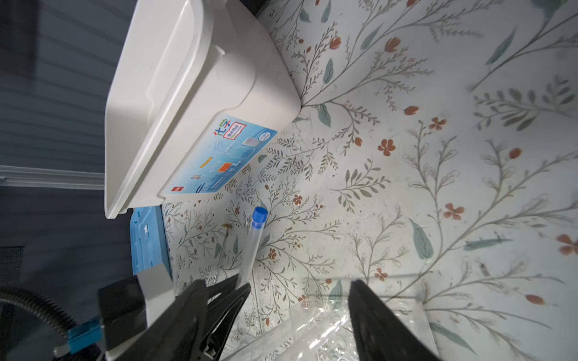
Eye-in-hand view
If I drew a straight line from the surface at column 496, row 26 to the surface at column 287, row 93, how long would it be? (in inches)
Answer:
7.6 in
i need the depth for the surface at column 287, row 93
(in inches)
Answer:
It's roughly 10.1 in from the lens.
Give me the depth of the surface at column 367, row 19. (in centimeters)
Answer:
That's 24.1 cm.
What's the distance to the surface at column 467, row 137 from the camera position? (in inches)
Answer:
That's 6.8 in.
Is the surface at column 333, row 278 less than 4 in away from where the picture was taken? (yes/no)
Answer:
No
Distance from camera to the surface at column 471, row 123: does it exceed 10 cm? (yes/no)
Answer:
Yes
